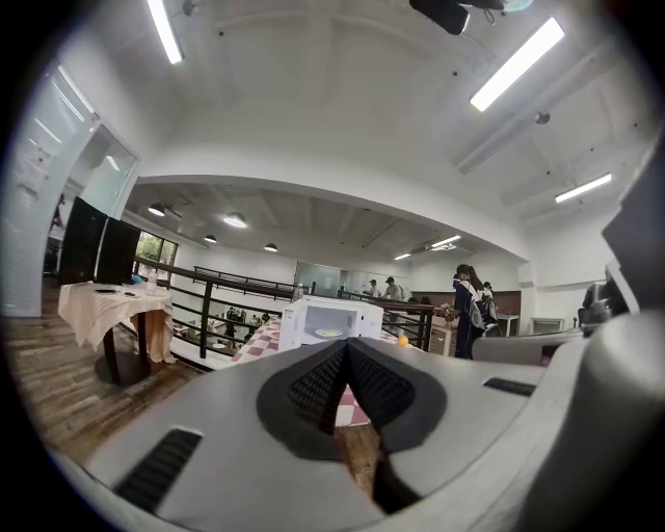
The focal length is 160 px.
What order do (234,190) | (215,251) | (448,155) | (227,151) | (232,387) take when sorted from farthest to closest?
(215,251) → (234,190) → (448,155) → (227,151) → (232,387)

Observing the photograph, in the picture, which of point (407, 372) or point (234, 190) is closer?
point (407, 372)

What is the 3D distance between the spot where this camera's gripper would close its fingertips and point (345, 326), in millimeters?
854

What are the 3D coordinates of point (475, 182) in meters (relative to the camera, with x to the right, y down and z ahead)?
(2.493, -1.489, 2.188)

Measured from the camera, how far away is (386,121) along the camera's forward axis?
171.3cm

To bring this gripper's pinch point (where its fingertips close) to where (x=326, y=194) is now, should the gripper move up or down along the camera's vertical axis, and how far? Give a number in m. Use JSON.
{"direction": "up", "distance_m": 0.851}

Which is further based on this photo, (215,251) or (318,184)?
(215,251)

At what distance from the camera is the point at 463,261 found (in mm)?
4424

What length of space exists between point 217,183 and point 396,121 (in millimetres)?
2544

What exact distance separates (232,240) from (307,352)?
553.1 centimetres

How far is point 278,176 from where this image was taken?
1601mm

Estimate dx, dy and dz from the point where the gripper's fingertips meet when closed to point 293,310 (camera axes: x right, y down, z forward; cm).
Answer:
(-14.9, 9.0, 33.4)

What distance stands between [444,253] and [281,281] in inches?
218.52

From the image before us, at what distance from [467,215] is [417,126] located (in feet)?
5.163

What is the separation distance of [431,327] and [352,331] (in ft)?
4.927

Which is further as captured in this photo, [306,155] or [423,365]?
[306,155]

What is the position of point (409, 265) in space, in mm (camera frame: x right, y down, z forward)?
(2460, 117, 5344)

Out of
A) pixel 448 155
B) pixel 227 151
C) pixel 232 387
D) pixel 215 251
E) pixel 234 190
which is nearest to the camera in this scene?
pixel 232 387

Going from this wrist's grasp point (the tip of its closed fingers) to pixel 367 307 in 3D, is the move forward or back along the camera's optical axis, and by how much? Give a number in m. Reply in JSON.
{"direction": "forward", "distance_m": 0.724}

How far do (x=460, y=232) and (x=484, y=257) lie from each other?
3.110 metres

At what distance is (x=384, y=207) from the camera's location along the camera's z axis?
6.082 feet

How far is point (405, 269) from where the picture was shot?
5.291 m

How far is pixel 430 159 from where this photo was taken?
2.000m

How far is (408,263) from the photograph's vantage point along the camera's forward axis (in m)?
5.333

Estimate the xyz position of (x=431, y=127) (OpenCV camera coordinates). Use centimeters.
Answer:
(129.2, -193.2, 162.9)

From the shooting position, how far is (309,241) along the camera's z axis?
4.829 metres

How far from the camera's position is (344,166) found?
5.770 feet
